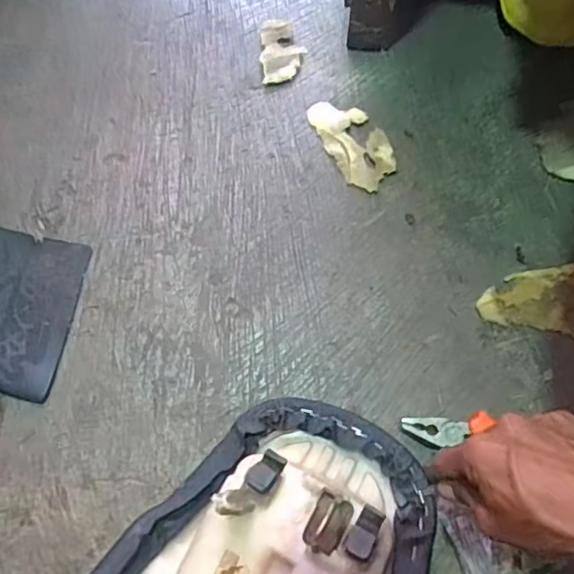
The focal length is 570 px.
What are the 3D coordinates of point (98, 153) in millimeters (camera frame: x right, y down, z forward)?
(-195, -138, 593)

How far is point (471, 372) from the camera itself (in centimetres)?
54.1

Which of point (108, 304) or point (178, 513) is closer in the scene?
point (178, 513)

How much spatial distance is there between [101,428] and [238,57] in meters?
0.412

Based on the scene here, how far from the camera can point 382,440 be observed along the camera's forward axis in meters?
0.478

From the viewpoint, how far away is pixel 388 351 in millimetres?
546

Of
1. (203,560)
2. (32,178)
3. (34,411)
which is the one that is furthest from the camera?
(32,178)

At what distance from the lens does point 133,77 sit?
2.023ft

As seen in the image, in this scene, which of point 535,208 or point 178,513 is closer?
point 178,513

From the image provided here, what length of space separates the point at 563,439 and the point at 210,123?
1.457ft

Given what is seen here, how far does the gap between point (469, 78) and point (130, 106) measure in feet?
1.212

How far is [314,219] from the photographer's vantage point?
579 millimetres

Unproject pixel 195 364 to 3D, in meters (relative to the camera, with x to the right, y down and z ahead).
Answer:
(-0.085, 0.072, 0.540)

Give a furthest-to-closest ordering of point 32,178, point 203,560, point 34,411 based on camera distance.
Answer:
point 32,178 > point 34,411 > point 203,560

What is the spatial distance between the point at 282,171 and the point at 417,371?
9.58 inches

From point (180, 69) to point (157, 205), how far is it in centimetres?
16.1

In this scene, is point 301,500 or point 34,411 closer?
point 301,500

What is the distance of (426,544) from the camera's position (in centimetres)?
43.6

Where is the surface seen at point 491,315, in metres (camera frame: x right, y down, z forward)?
(0.196, 0.027, 0.549)

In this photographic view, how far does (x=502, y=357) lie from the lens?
54.3 cm

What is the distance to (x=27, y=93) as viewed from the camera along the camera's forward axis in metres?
0.605

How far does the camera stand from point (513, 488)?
35.1cm

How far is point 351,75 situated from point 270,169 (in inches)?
5.68
